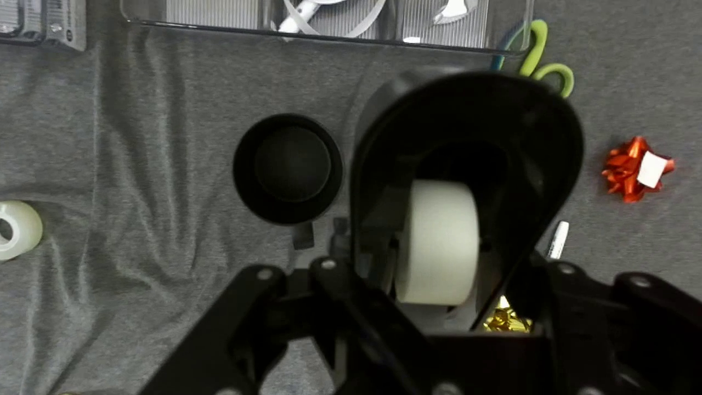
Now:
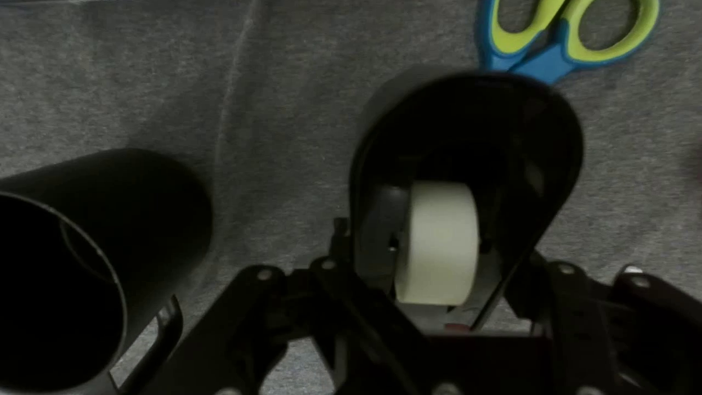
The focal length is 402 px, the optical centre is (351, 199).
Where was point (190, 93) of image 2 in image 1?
[331, 95]
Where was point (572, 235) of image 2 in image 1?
hidden
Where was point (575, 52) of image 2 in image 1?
hidden
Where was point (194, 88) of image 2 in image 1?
[334, 93]
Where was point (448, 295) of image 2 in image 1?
moved
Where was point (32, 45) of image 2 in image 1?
[249, 58]
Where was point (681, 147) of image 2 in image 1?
[586, 154]
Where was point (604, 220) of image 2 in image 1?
hidden
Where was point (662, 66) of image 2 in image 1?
[576, 110]
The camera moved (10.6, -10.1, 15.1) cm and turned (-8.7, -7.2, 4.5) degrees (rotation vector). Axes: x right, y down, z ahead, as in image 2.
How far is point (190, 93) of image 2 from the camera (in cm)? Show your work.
In image 1: (331, 95)
Lens distortion: small
Without the rotation = (331, 95) rotated by (8.7, 7.2, -4.5) degrees = (371, 27)
Parallax in x = 371 - 190 = 181 px
Pixels from centre = 371 - 351 = 20 px
Depth = (focal length * move right - pixels from centre * move ahead) / parallax = (402 * 10.6 - 20 * 15.1) / 181 = (4261.2 - 302) / 181 = 3959.2 / 181 = 21.9 cm
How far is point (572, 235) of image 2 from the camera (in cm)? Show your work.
In image 1: hidden, so can't triangulate
Estimated depth ≈ 24.3 cm
